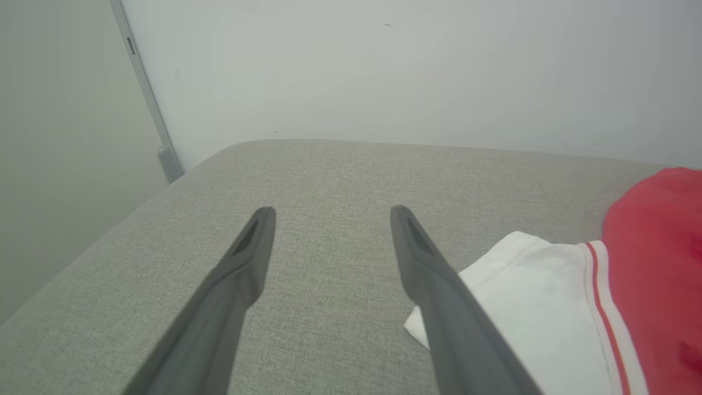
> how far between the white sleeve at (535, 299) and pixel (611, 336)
That's roughly 0.05 metres.
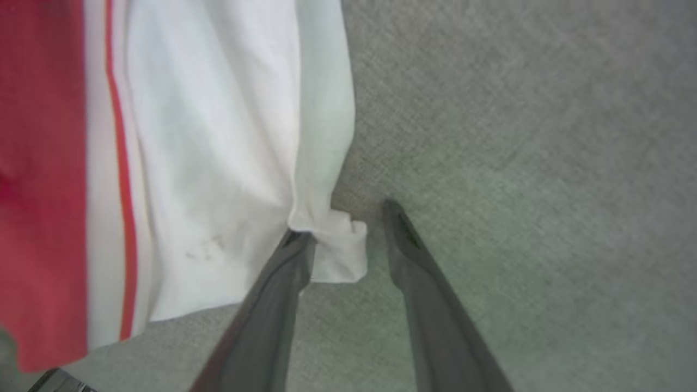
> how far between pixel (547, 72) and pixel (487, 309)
That's roughly 0.08 metres.
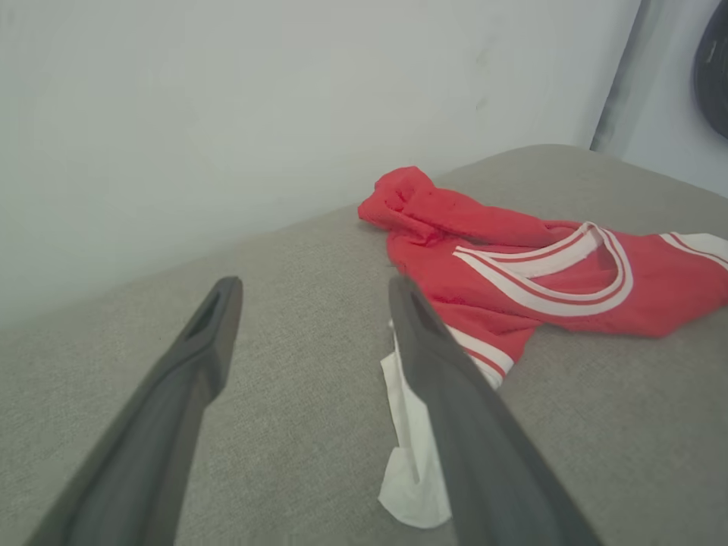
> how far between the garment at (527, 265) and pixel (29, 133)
That's roughly 0.56 metres.
